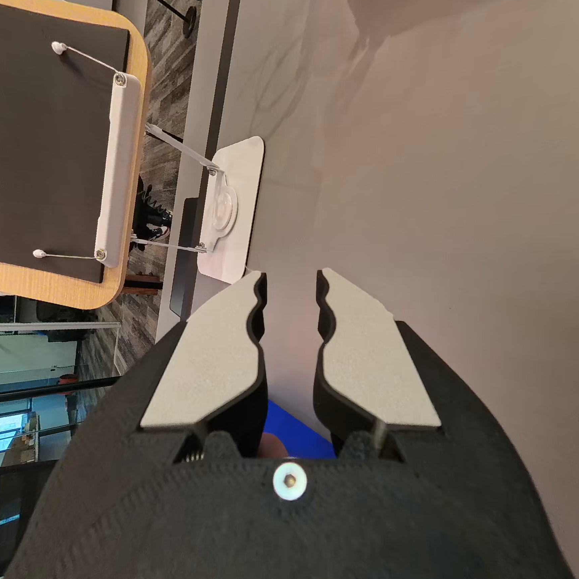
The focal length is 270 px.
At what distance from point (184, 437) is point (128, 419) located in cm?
1.5

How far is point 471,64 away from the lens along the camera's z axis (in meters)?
0.21

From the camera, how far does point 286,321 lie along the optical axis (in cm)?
33.9

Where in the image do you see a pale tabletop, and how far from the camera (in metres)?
(457,216), 0.206 metres

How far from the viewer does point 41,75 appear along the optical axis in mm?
313

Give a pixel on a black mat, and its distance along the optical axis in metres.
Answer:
[41, 147], 0.321 metres

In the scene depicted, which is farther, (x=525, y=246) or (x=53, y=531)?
(x=525, y=246)

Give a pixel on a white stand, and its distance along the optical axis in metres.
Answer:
(235,210), 0.431 metres

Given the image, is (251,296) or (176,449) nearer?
(176,449)

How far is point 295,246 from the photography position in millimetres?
337

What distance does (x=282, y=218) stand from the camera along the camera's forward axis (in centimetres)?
35.8

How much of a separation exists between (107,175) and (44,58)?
0.15 m

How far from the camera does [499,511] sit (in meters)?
0.05

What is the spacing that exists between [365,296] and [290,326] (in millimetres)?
233

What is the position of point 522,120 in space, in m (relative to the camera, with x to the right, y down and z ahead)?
(0.157, -0.114, 0.182)

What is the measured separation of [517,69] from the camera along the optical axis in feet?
0.61

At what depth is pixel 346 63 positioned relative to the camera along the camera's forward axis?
296mm

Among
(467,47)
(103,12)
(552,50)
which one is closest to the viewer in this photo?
(552,50)

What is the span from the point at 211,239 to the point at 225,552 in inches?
18.97

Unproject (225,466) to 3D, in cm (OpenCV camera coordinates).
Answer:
(-1.2, 3.4, 5.0)
